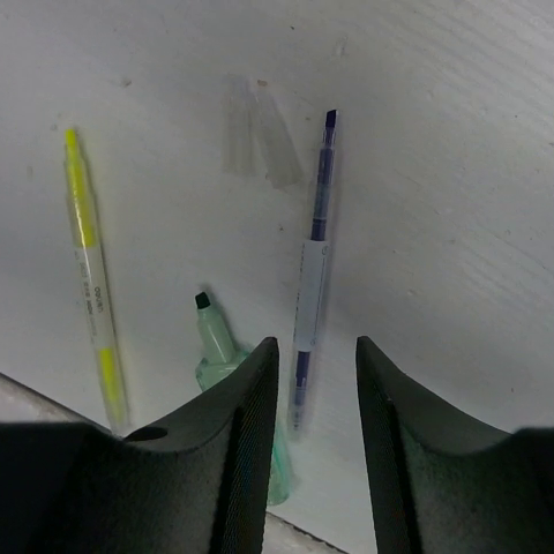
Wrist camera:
1. If the blue-and-white pen at 311,277 and the yellow pen at 92,277 were accidentally swapped, on which side of the blue-and-white pen at 311,277 would the yellow pen at 92,277 then be, right or left?
right
2. After a left-right flip of the picture, where would the blue-and-white pen at 311,277 sit relative to the yellow pen at 92,277: left or right?
left
